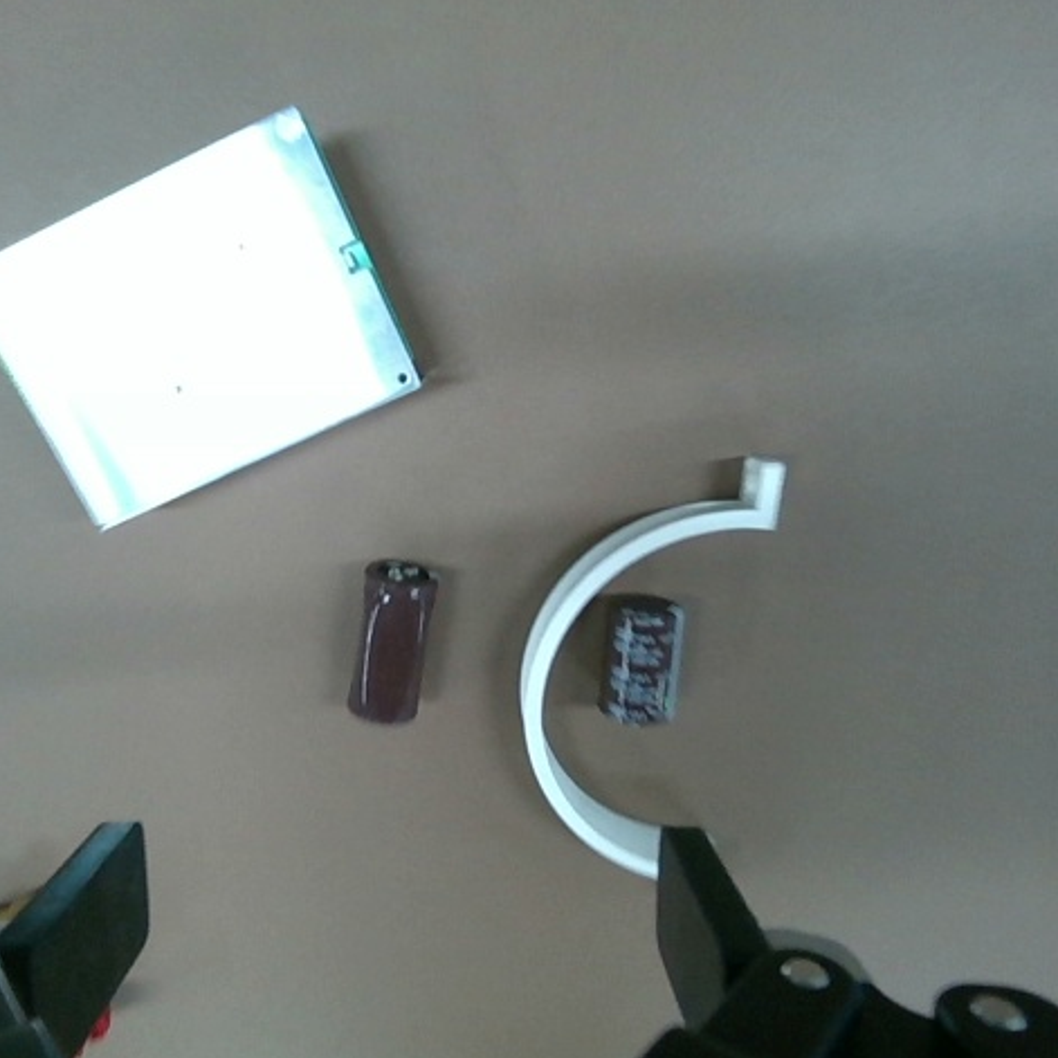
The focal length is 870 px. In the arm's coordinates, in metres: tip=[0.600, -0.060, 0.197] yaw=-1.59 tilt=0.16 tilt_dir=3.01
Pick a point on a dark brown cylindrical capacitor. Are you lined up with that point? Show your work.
Dark brown cylindrical capacitor: at (400, 589)
Where the gripper would land: (437, 587)
Gap right in the image ≈ -0.014 m
Gap up in the image ≈ 0.001 m
Image right, in the arm's axes = (cos(yaw), sin(yaw)) = (cos(-1.59), sin(-1.59)) = (-0.019, -1.000)
Image up, in the arm's axes = (-sin(yaw), cos(yaw)) = (1.000, -0.019)
Move = gap right × image right + gap up × image up = -0.014 × (-0.019, -1.000) + 0.001 × (1.000, -0.019) = (0.001, 0.014) m
Goal = tip + move = (0.600, -0.060) + (0.001, 0.014) = (0.601, -0.046) m
Length of the move = √(0.001² + 0.014²) = 0.014 m
Lined up (within 0.02 m)? 0.014 < 0.02, so yes
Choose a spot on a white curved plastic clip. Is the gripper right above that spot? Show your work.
White curved plastic clip: at (616, 836)
Where the gripper would land: (437, 587)
Gap right in the image ≈ 0.074 m
Gap up in the image ≈ -0.115 m
Image right, in the arm's axes = (cos(yaw), sin(yaw)) = (cos(-1.59), sin(-1.59)) = (-0.019, -1.000)
Image up, in the arm's axes = (-sin(yaw), cos(yaw)) = (1.000, -0.019)
Move = gap right × image right + gap up × image up = 0.074 × (-0.019, -1.000) + (-0.115) × (1.000, -0.019) = (-0.116, -0.072) m
Goal = tip + move = (0.600, -0.060) + (-0.116, -0.072) = (0.484, -0.132) m
Length of the move = √((-0.116)² + (-0.072)²) = 0.137 m
Lined up (within 0.02 m)? 0.137 ≥ 0.02, so no
